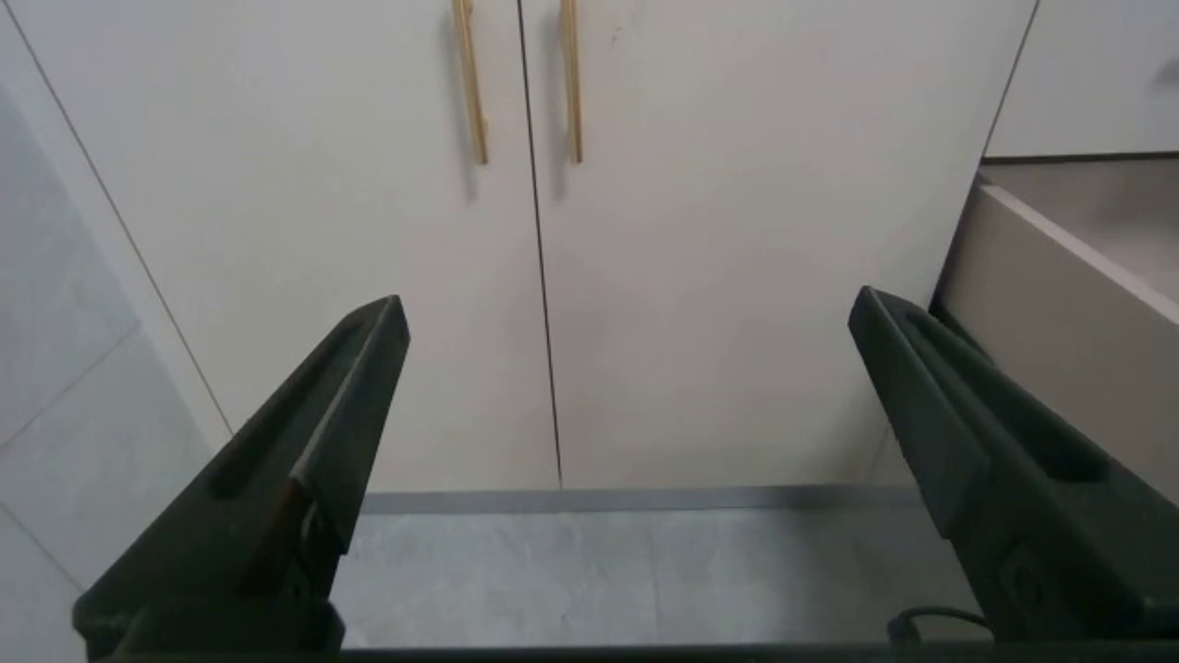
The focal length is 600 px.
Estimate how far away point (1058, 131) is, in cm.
54.2
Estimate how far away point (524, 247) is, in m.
0.599
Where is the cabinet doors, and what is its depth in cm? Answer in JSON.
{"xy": [735, 203], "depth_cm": 57.6}
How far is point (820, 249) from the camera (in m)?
0.609
